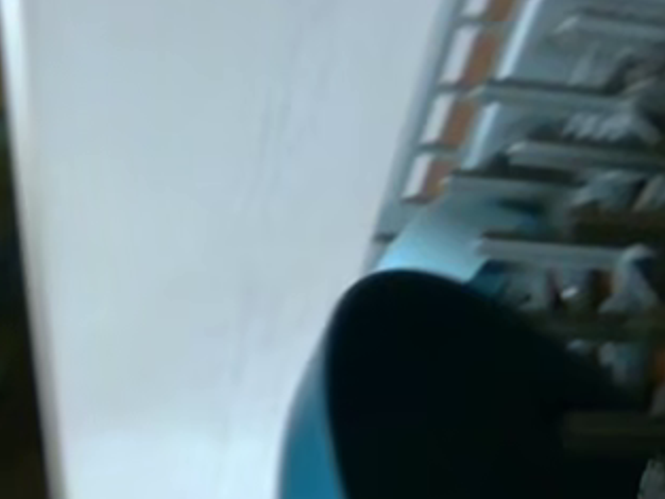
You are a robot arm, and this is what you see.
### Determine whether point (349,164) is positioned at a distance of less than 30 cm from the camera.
No

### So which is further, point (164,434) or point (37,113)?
point (164,434)

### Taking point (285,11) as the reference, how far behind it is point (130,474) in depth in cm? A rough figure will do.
39

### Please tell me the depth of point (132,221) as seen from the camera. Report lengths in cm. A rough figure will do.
64

